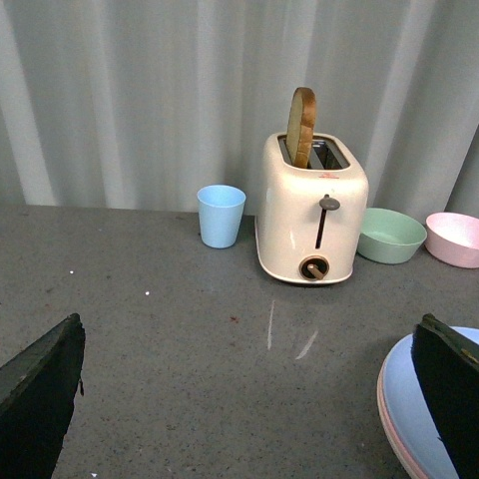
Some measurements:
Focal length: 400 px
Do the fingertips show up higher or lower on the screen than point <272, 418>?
higher
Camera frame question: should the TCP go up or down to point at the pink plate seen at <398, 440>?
down
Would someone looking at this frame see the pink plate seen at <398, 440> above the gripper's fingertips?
no
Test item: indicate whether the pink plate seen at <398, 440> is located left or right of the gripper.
right
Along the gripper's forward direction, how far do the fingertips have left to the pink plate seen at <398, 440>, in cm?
approximately 13.4 centimetres
